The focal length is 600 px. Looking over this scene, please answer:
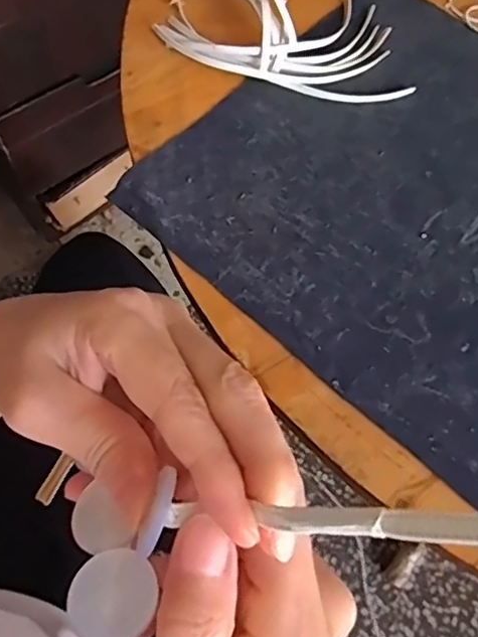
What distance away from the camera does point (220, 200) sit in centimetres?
43.6

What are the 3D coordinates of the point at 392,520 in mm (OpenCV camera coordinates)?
(34, 45, 141)

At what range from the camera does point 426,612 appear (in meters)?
0.973

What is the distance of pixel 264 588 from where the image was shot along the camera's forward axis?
6.90 inches

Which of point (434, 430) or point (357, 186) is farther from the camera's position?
point (357, 186)

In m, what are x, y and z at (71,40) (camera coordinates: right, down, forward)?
(-0.217, -0.360, 0.745)

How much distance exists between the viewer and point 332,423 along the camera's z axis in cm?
37.2

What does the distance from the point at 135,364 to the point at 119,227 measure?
1.071 m

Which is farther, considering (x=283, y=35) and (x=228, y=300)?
(x=283, y=35)

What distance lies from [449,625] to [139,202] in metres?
0.849

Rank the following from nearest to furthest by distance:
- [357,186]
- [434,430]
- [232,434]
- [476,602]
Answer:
[232,434]
[434,430]
[357,186]
[476,602]

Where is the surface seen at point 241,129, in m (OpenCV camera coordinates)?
(0.001, -0.148, 0.459)

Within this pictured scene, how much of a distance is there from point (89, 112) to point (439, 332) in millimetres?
651

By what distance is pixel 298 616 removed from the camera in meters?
0.173

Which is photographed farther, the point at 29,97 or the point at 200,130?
the point at 29,97

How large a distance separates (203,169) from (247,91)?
85 mm

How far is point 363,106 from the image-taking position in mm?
474

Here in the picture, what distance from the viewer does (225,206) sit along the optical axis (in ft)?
1.424

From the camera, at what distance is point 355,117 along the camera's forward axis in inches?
18.49

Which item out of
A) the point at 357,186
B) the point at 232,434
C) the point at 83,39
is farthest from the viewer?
the point at 83,39

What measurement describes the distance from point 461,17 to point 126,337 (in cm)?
49.2

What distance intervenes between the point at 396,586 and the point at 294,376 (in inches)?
28.40

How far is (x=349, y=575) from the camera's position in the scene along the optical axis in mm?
983
